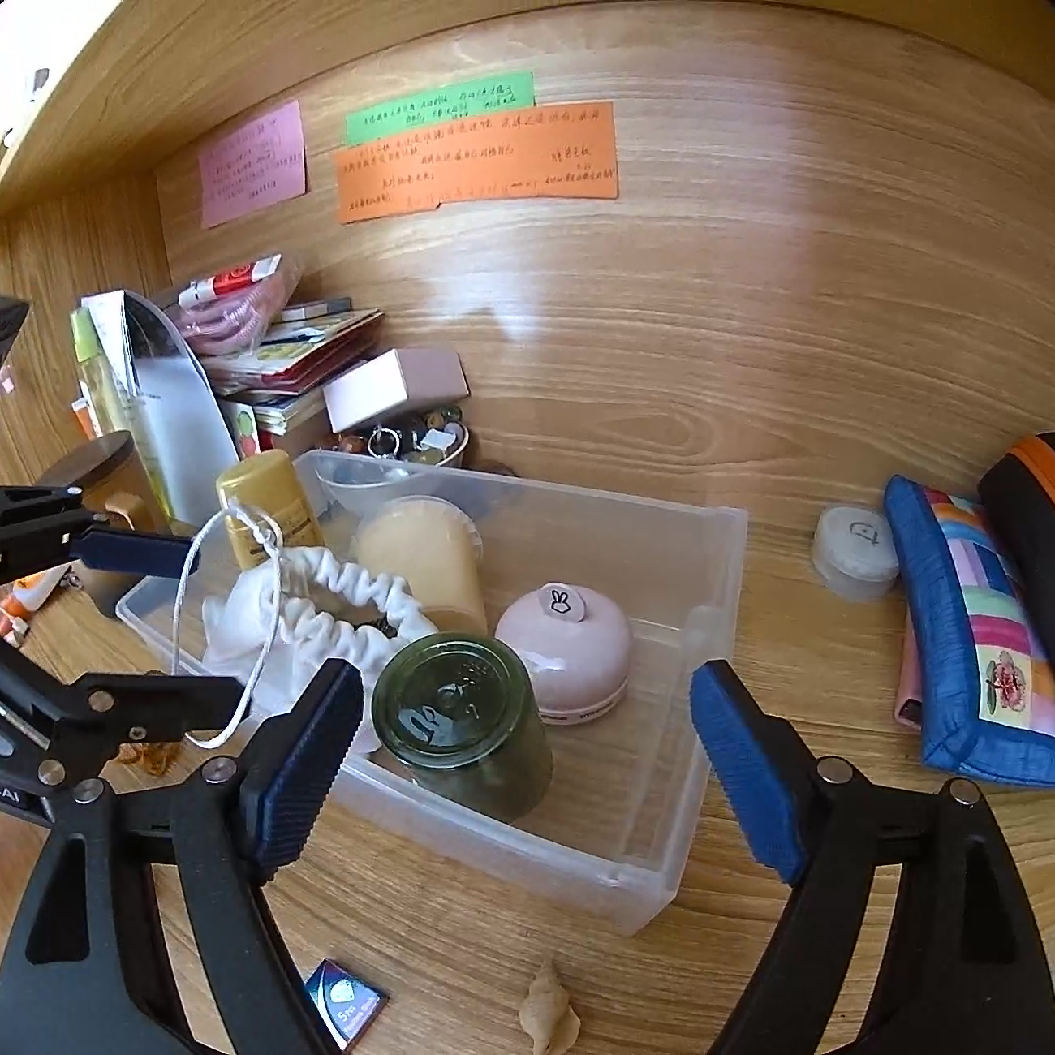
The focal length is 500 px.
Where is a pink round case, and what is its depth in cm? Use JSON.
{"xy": [573, 650], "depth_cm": 19.3}
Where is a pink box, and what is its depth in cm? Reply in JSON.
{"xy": [394, 390], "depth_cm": 28.0}
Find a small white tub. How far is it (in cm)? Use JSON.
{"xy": [857, 553], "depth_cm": 24.6}
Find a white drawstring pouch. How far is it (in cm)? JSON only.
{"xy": [313, 617], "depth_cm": 13.7}
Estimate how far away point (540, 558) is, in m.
0.256
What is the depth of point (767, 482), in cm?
29.7
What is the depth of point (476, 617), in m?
0.208
